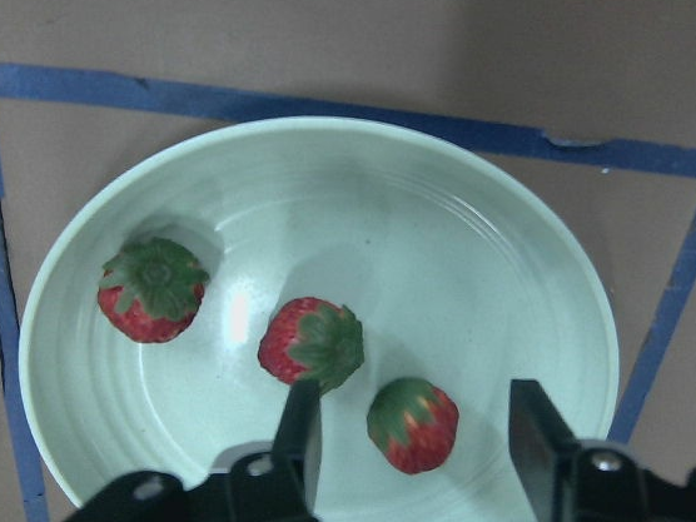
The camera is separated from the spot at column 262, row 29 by 170 mm.
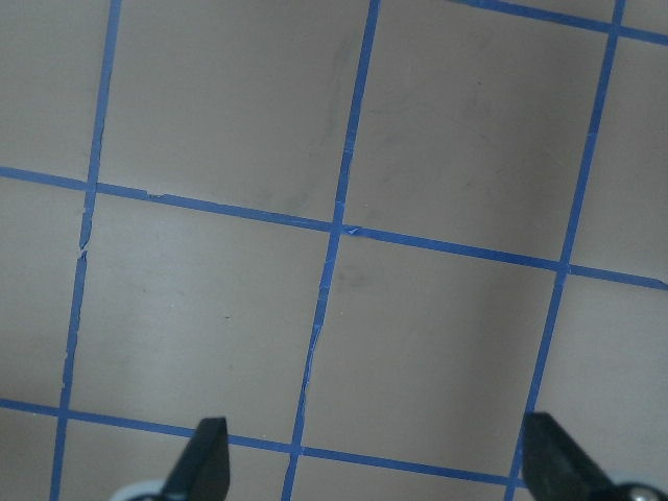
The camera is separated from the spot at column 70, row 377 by 490 mm.
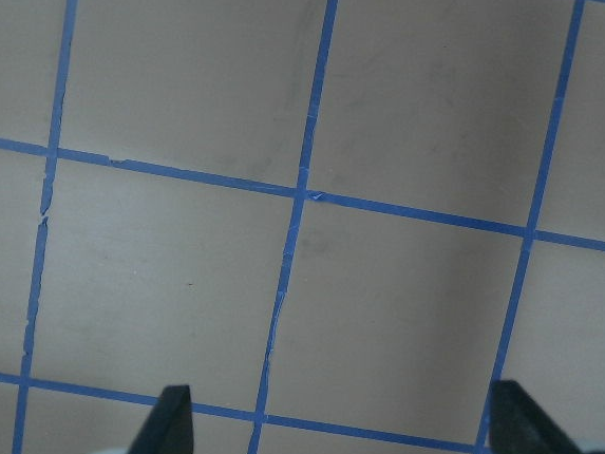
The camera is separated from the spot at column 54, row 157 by 472 mm.
